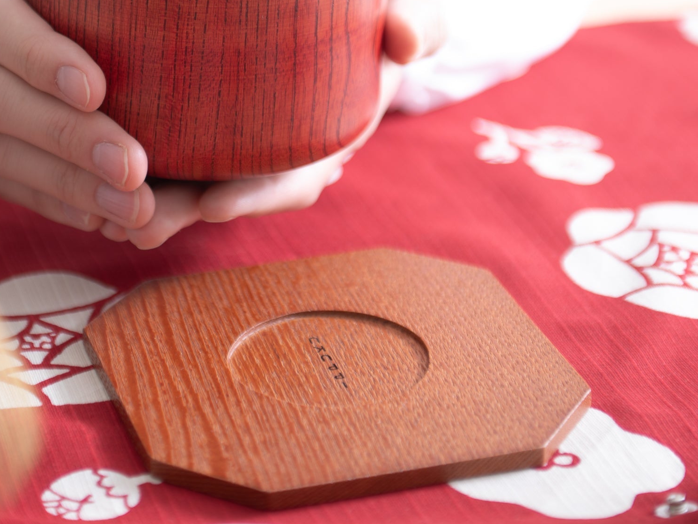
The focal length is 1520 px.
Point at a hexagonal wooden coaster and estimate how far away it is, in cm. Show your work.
Location: (333, 376)
Edges: (104, 372), (587, 387)
Apparent size = sqrt((587 - 104)**2 + (387 - 372)**2) = 483 px
Actual size ~ 14.7 cm
Distance from the camera = focal length * actual size / apparent size = 1520 * 14.7 / 483 = 46.3 cm
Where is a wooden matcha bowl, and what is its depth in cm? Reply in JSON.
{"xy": [218, 15], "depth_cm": 45.2}
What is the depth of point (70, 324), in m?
0.50
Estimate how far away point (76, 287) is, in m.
0.52
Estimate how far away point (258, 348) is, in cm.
47.7
